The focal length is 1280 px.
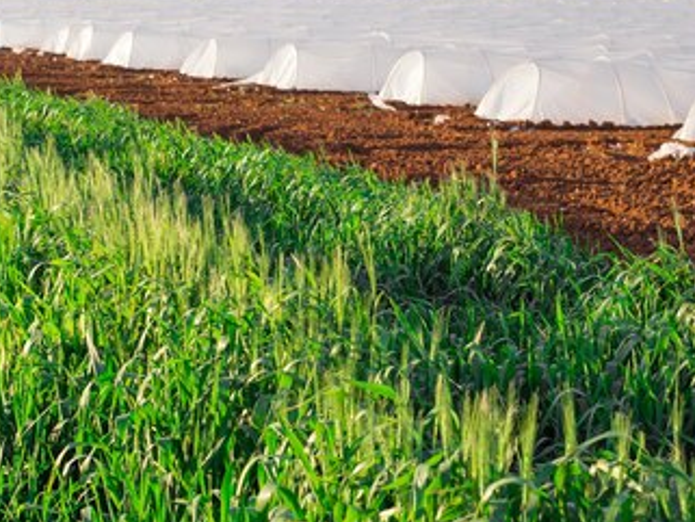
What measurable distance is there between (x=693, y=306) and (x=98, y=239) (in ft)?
7.56

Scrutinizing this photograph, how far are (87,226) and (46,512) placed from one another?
6.77 ft

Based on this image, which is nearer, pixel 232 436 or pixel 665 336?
pixel 232 436

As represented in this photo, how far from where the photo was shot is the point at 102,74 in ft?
68.8

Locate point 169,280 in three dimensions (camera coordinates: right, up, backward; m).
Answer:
(-0.64, -0.07, -4.60)

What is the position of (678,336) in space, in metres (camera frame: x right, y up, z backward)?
(1.09, -0.25, -4.35)

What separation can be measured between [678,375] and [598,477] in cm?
126

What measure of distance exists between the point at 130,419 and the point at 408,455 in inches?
41.1

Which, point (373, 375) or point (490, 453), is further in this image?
point (373, 375)

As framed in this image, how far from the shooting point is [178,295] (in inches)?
170

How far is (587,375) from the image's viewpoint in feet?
13.7

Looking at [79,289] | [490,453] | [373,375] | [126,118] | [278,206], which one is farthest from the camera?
[126,118]

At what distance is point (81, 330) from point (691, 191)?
684 cm

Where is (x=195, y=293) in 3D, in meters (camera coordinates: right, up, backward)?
(-0.54, -0.12, -4.53)

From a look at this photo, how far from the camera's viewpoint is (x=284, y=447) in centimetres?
329

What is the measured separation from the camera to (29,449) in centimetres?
394

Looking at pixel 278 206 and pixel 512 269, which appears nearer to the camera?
pixel 512 269

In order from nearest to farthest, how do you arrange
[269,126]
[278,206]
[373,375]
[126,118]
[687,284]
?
[373,375] < [687,284] < [278,206] < [126,118] < [269,126]

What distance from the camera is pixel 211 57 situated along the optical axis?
65.9 feet

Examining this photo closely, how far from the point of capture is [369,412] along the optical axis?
3156 mm

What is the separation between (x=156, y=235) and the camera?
4666 millimetres

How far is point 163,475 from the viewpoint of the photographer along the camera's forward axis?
135 inches

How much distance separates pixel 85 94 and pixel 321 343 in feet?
47.4
